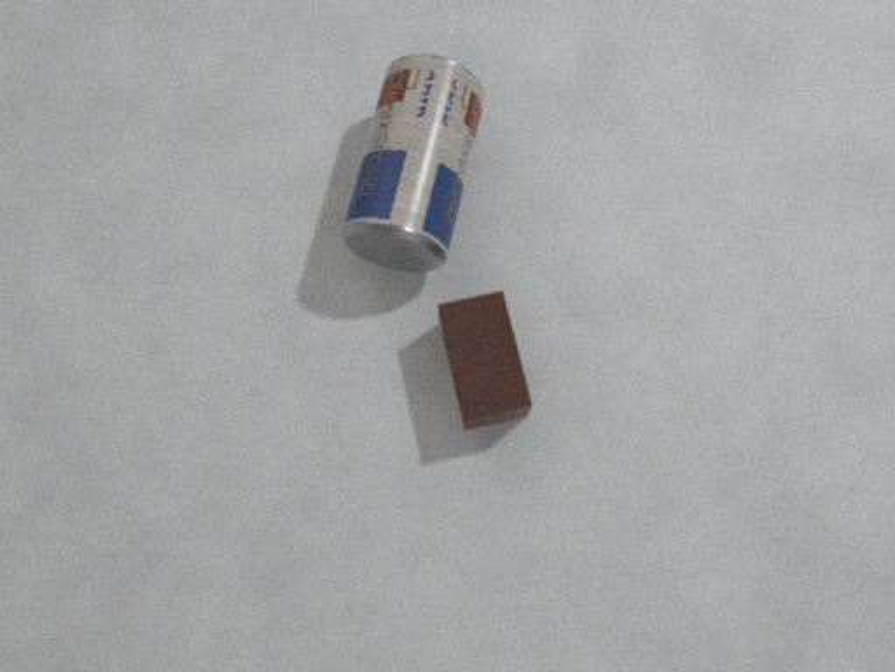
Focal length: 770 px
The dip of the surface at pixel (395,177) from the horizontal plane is 6 deg.
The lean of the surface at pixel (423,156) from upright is 73 deg.
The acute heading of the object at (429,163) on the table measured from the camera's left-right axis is 78 deg.
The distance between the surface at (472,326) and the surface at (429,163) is 9.9 centimetres.
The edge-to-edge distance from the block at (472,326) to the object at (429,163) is 2.7 centimetres.
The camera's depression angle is 74 deg.
